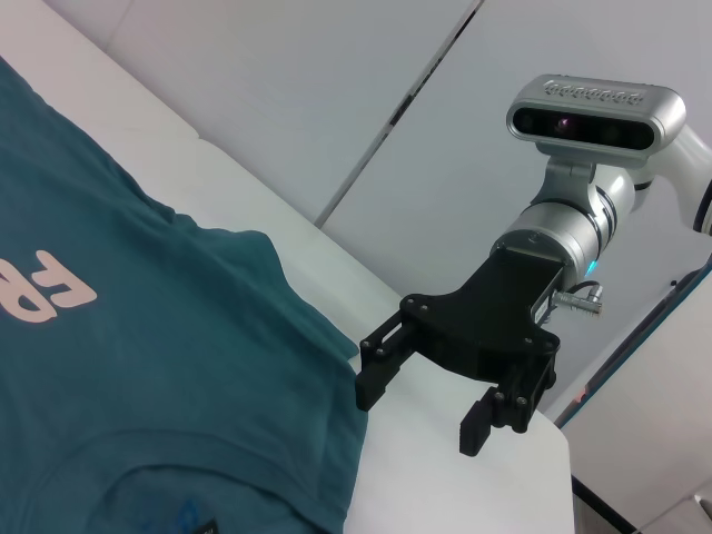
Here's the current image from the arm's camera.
**Tell me how far it is between the shirt located at (134, 391) and point (586, 340). Measure in centimetres.**
about 61.4 centimeters

**what is distance of the shirt located at (134, 391) to the camera
Measure in centimetres.**
about 36.2 centimeters

**Work out how far point (467, 468) is from the camera's viewpoint. Measure in centimetres.**
about 55.2 centimeters

**What's the camera's distance to point (451, 343), in centimetres?**
about 36.0 centimeters

**Along the viewing direction, how far away is point (431, 60), in centimetres?**
about 79.7 centimeters

**Okay, point (670, 363) versus point (586, 340): which one's closer to the camera?**
point (586, 340)

